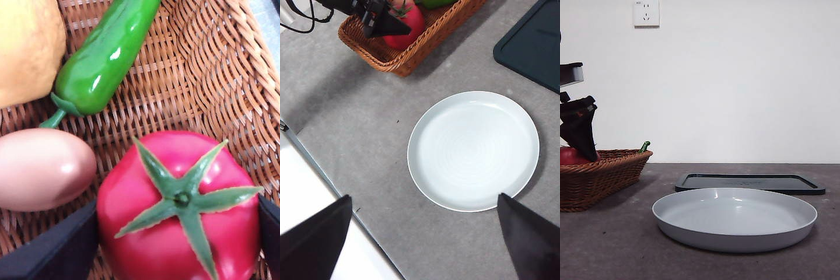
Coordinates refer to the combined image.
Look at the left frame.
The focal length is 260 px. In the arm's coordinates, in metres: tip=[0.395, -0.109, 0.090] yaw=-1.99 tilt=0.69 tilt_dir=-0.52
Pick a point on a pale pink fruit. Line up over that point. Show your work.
Pale pink fruit: pixel (38, 169)
Where the gripper would land: (182, 203)
Gap right in the picture ≈ -0.070 m
Gap up in the picture ≈ 0.018 m
Picture right, in the arm's axes = (cos(yaw), sin(yaw)) = (cos(-1.99), sin(-1.99)) = (-0.407, -0.913)
Picture up, in the arm's axes = (-sin(yaw), cos(yaw)) = (0.913, -0.407)
Move = gap right × picture right + gap up × picture up = -0.070 × (-0.407, -0.913) + 0.018 × (0.913, -0.407) = (0.045, 0.057) m
New position = tip + move = (0.395, -0.109) + (0.045, 0.057) = (0.440, -0.052) m
Distance to move = √(0.045² + 0.057²) = 0.073 m
Lined up before the move (within 0.02 m)? 0.073 ≥ 0.02, so no
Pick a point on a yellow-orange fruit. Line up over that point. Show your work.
Yellow-orange fruit: pixel (21, 49)
Where the gripper would land: (182, 203)
Gap right in the picture ≈ -0.082 m
Gap up in the picture ≈ 0.076 m
Picture right, in the arm's axes = (cos(yaw), sin(yaw)) = (cos(-1.99), sin(-1.99)) = (-0.407, -0.913)
Picture up, in the arm's axes = (-sin(yaw), cos(yaw)) = (0.913, -0.407)
Move = gap right × picture right + gap up × picture up = -0.082 × (-0.407, -0.913) + 0.076 × (0.913, -0.407) = (0.103, 0.044) m
New position = tip + move = (0.395, -0.109) + (0.103, 0.044) = (0.498, -0.065) m
Distance to move = √(0.103² + 0.044²) = 0.112 m
Lined up before the move (within 0.02 m)? 0.112 ≥ 0.02, so no
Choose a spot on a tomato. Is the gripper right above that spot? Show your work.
Tomato: pixel (181, 234)
Where the gripper would land: (182, 203)
Gap right in the picture ≈ -0.002 m
Gap up in the picture ≈ -0.013 m
Picture right, in the arm's axes = (cos(yaw), sin(yaw)) = (cos(-1.99), sin(-1.99)) = (-0.407, -0.913)
Picture up, in the arm's axes = (-sin(yaw), cos(yaw)) = (0.913, -0.407)
Move = gap right × picture right + gap up × picture up = -0.002 × (-0.407, -0.913) + (-0.013) × (0.913, -0.407) = (-0.011, 0.007) m
New position = tip + move = (0.395, -0.109) + (-0.011, 0.007) = (0.384, -0.102) m
Distance to move = √((-0.011)² + 0.007²) = 0.013 m
Lined up (within 0.02 m)? 0.013 < 0.02, so yes
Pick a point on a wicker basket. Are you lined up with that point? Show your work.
Wicker basket: pixel (222, 76)
Where the gripper would land: (182, 203)
Gap right in the picture ≈ 0.027 m
Gap up in the picture ≈ 0.079 m
Picture right, in the arm's axes = (cos(yaw), sin(yaw)) = (cos(-1.99), sin(-1.99)) = (-0.407, -0.913)
Picture up, in the arm's axes = (-sin(yaw), cos(yaw)) = (0.913, -0.407)
Move = gap right × picture right + gap up × picture up = 0.027 × (-0.407, -0.913) + 0.079 × (0.913, -0.407) = (0.061, -0.057) m
New position = tip + move = (0.395, -0.109) + (0.061, -0.057) = (0.456, -0.166) m
Distance to move = √(0.061² + (-0.057)²) = 0.083 m
Lined up (within 0.02 m)? 0.083 ≥ 0.02, so no
